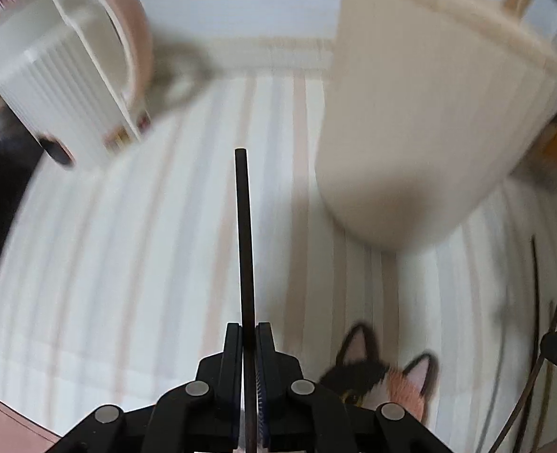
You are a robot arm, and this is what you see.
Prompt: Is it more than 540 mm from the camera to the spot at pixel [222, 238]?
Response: No

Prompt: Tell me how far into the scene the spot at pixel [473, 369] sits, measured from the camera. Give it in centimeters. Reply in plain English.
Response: The estimated depth of the spot at pixel [473, 369] from the camera is 19.9 cm.

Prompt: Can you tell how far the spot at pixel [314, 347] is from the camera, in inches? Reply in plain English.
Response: The spot at pixel [314, 347] has a depth from the camera of 8.5 in.

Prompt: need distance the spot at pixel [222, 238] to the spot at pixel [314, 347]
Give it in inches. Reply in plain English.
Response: From the spot at pixel [222, 238] to the spot at pixel [314, 347] it is 4.9 in.

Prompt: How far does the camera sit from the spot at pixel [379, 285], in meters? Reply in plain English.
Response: The spot at pixel [379, 285] appears at a camera distance of 0.238 m.

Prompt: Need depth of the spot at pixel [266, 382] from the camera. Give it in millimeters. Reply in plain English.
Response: Along the camera's viewing axis, the spot at pixel [266, 382] is 79 mm out.

